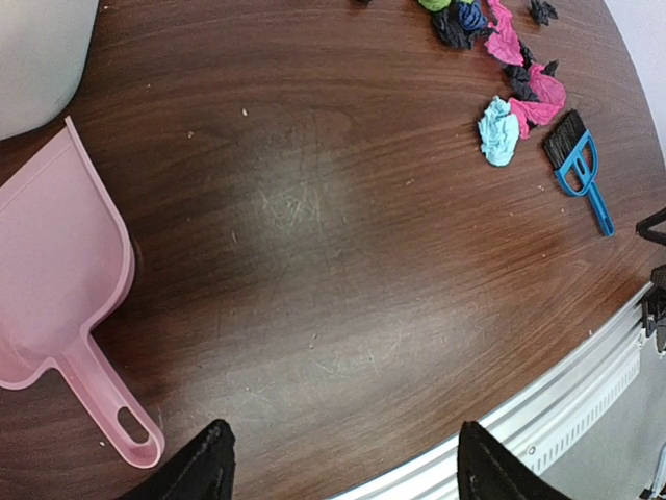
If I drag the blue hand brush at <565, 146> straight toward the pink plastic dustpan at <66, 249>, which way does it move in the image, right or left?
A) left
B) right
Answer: A) left
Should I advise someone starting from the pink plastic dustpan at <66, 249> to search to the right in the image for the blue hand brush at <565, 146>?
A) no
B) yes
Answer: B) yes
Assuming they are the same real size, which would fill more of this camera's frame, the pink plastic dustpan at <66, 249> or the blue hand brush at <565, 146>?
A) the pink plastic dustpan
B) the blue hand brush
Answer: A) the pink plastic dustpan
